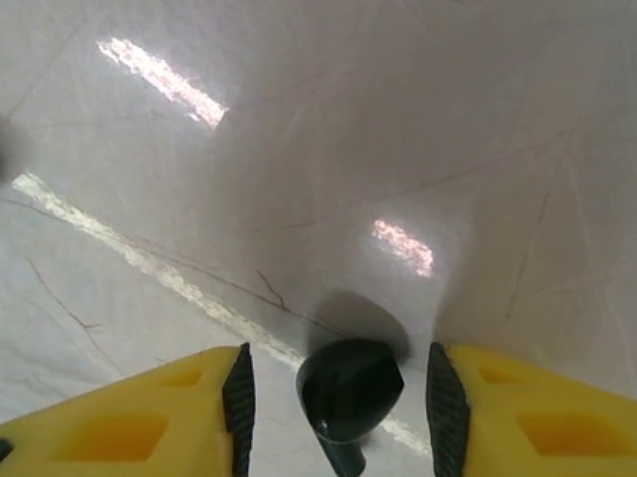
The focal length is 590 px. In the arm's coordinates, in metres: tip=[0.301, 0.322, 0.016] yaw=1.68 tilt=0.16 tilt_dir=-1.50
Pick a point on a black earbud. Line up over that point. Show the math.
Black earbud: at (352, 380)
Spot straight below the gripper: (338, 376)
Error right in the picture ≈ 0.003 m
Error up in the picture ≈ 0.004 m
Picture right, in the arm's axes = (cos(yaw), sin(yaw)) = (cos(1.68), sin(1.68)) = (-0.109, 0.994)
Picture up, in the arm's axes = (-sin(yaw), cos(yaw)) = (-0.994, -0.109)
Move = error right × picture right + error up × picture up = 0.003 × (-0.109, 0.994) + 0.004 × (-0.994, -0.109) = (-0.004, 0.003) m
New position = tip + move = (0.301, 0.322) + (-0.004, 0.003) = (0.297, 0.325) m
Distance to move = √((-0.004)² + 0.003²) = 0.005 m
Already lined up (within 0.02 m)? 0.005 < 0.02, so yes
